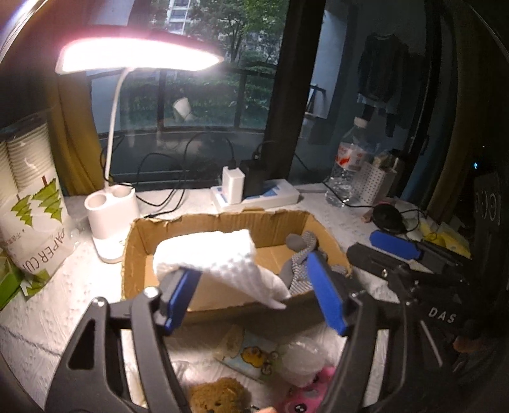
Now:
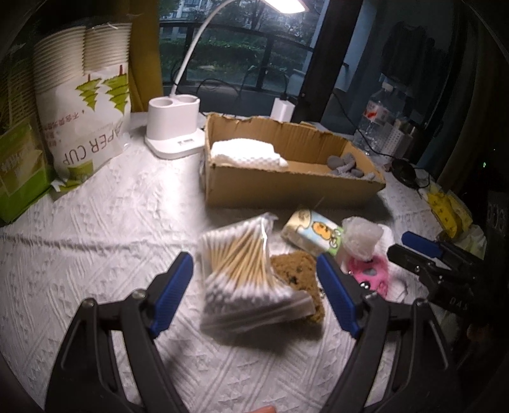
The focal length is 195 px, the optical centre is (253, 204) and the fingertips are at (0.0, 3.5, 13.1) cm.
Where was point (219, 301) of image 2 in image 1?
out of view
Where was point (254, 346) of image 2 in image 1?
out of view
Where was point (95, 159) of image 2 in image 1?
[48, 267]
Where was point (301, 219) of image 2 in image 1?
[229, 347]
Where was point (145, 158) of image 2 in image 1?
[92, 260]
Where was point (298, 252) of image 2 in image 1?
[224, 380]
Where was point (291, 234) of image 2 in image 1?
[220, 360]
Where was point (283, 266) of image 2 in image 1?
[202, 399]
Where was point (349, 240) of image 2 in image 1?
[284, 370]
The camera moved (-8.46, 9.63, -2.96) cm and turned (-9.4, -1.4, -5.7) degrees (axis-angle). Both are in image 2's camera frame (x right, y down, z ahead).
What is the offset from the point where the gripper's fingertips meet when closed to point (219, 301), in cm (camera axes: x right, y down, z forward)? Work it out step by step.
Match in image 1: out of view, so can't triangulate
Estimated depth ≈ 12.4 cm
Right of the camera ≈ -2.4 cm
Down from the camera ≈ 6.8 cm
Offset = (right, down, depth) - fingertips = (-2.4, 6.8, 12.4) - (0.0, 3.5, 13.1) = (-2.4, 3.3, -0.7) cm
Would the fingertips close on that exact spot? no
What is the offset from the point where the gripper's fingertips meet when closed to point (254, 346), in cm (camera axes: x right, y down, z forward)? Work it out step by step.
Match in image 1: out of view, so can't triangulate
Estimated depth ≈ 12.8 cm
Right of the camera ≈ 0.1 cm
Down from the camera ≈ 11.5 cm
Offset = (right, down, depth) - fingertips = (0.1, 11.5, 12.8) - (0.0, 3.5, 13.1) = (0.1, 8.0, -0.3) cm
Would the fingertips close on that exact spot? no
